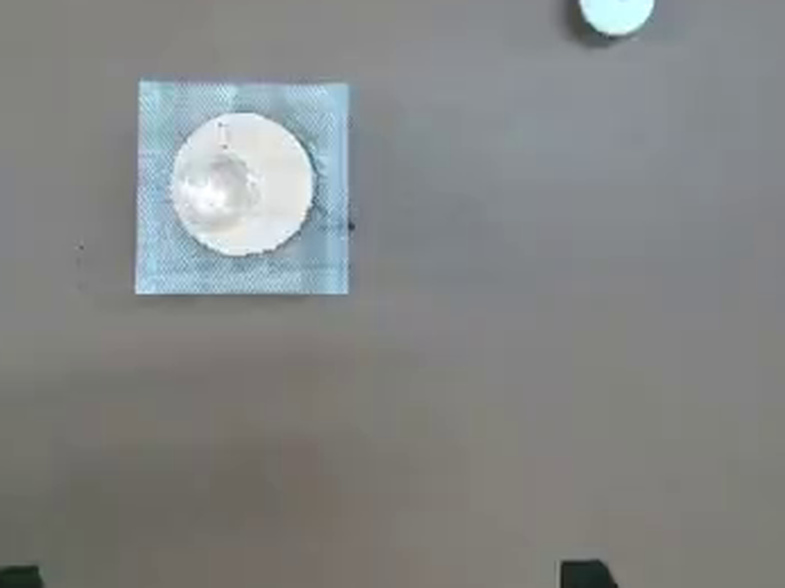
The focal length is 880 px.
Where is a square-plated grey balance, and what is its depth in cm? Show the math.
Pixel: (177, 263)
Edges: (139, 186), (347, 186)
Size in pixels = 347 - 139 = 208 px
Real size ≈ 12.3 cm
Distance = focal length · real size / size in pixels = 880 · 12.3 / 208 = 52.0 cm
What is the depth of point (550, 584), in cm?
65.2
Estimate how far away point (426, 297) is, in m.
0.64
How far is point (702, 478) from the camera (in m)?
0.65
